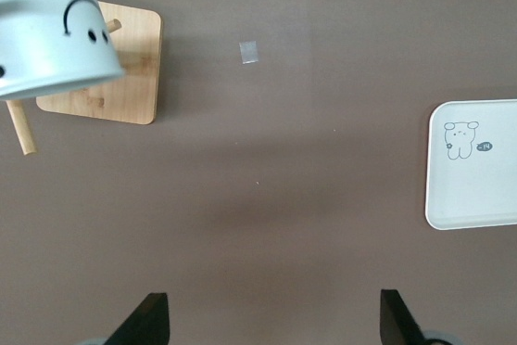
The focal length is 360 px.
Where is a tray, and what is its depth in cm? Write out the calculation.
Location: (510, 159)
Opposite edges: (506, 100), (511, 224)
Span in pixels = √((511 - 506)² + (224 - 100)²) = 124 px
True span ≈ 22.1 cm
Depth = focal length · true span / span in pixels = 360 · 22.1 / 124 = 64.2 cm
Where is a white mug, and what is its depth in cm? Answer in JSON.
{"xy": [56, 47], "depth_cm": 25.6}
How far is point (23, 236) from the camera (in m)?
0.553
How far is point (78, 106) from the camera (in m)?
0.515
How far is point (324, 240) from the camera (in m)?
0.607
